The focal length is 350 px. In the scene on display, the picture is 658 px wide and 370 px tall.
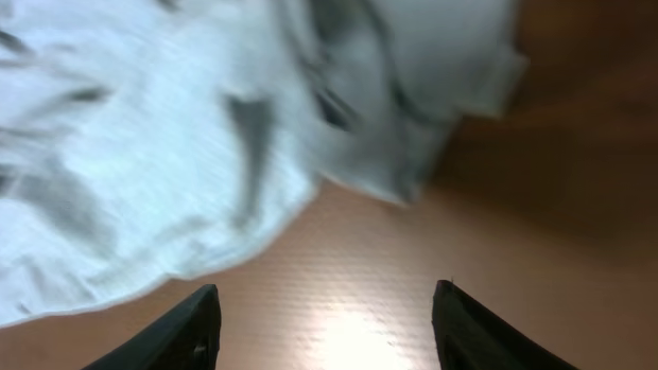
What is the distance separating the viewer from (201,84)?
0.555ft

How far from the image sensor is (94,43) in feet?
0.648

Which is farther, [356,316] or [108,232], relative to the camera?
[108,232]

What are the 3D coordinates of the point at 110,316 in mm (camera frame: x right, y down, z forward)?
(-134, 81, 207)

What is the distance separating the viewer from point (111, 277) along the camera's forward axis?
204 mm

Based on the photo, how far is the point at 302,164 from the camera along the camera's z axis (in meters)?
0.163

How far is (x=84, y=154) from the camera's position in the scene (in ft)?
0.641

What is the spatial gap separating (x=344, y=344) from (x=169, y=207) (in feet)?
0.375

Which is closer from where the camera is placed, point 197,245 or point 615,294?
point 615,294

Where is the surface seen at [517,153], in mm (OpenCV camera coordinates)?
(76, -13, 139)

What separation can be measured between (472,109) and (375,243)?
7.1cm

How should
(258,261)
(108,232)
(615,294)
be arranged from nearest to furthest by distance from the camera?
(615,294) → (258,261) → (108,232)

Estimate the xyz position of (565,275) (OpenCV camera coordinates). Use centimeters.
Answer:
(9.3, 3.6, 13.6)

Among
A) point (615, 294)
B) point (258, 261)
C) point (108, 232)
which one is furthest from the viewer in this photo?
point (108, 232)

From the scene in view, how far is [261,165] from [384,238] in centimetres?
6.8

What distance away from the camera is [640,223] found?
12.8 cm

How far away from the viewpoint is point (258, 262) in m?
0.175

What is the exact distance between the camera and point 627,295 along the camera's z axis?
0.426 feet

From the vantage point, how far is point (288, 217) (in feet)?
0.555

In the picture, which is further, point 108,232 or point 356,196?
point 108,232

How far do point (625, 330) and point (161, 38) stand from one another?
24.4 centimetres

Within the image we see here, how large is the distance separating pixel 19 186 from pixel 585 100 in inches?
12.03

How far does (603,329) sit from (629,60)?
101mm
